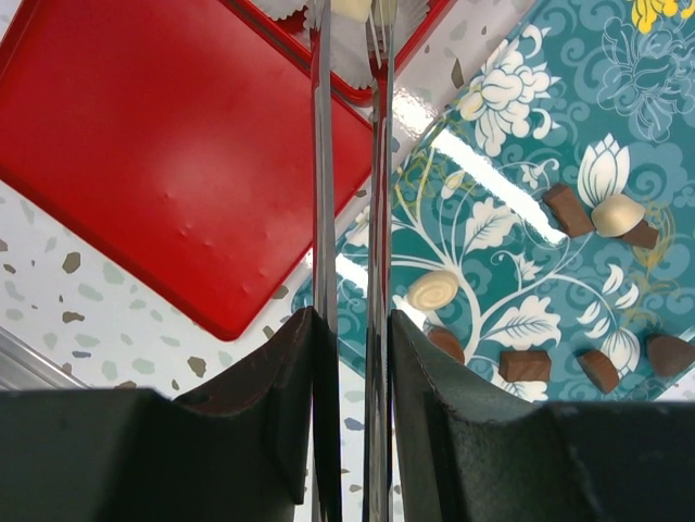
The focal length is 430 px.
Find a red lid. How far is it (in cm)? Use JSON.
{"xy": [155, 122], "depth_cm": 30.3}
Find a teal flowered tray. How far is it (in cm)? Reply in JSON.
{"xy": [582, 100], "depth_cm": 28.3}
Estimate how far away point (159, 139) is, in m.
0.307
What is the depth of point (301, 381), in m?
0.104
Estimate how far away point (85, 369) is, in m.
0.362
